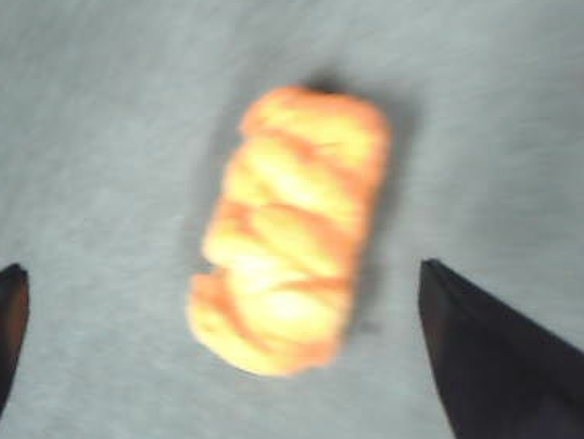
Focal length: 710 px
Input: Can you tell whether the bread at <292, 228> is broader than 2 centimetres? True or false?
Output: true
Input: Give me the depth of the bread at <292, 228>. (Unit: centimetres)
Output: 26.2 centimetres
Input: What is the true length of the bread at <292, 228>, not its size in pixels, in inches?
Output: 4.2 inches
